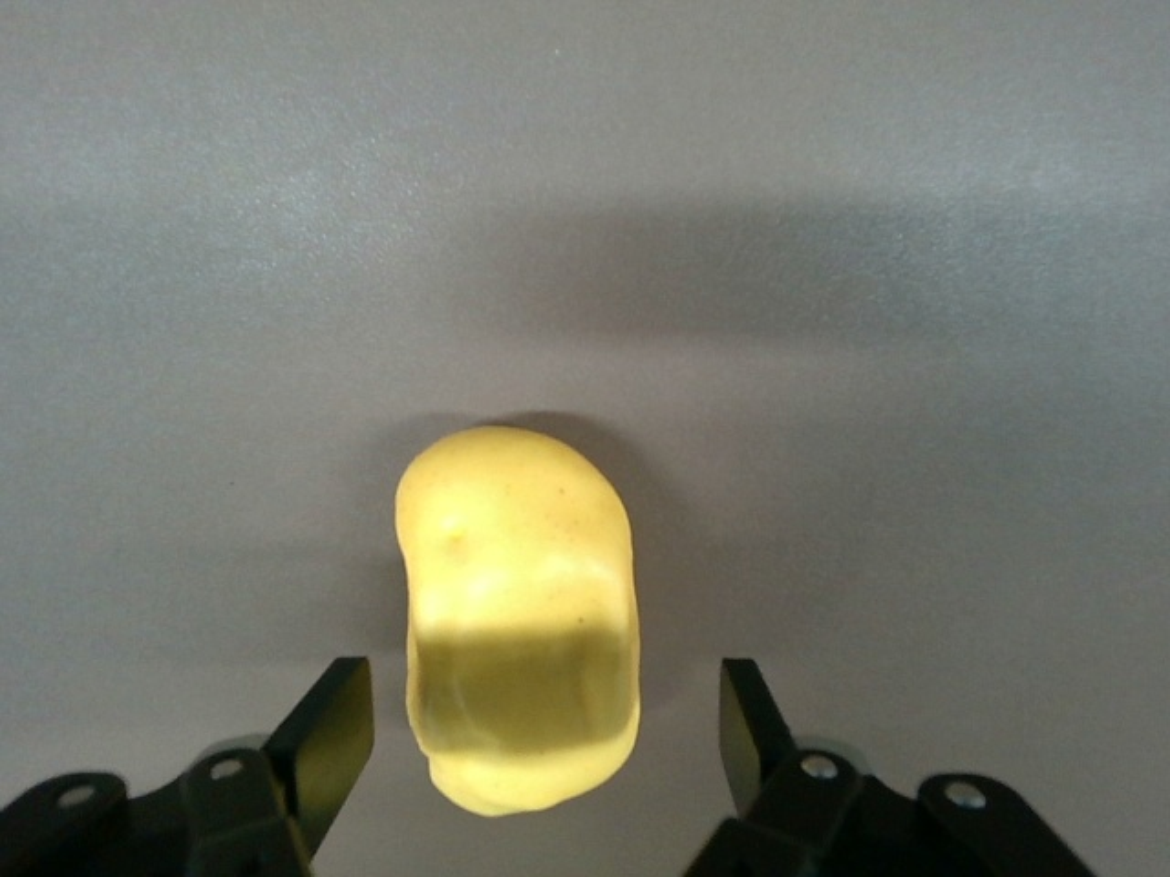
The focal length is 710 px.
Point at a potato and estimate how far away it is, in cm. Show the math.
Location: (514, 530)
Endpoints: (507, 428), (531, 809)
Apparent span = √((531 - 507)² + (809 - 428)²) = 382 px
Physical span ≈ 8.4 cm
Distance from the camera = focal length × physical span / apparent span = 710 × 8.4 / 382 = 15.6 cm
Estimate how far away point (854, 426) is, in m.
0.175
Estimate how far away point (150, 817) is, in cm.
10.4
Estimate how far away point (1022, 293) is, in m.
0.167
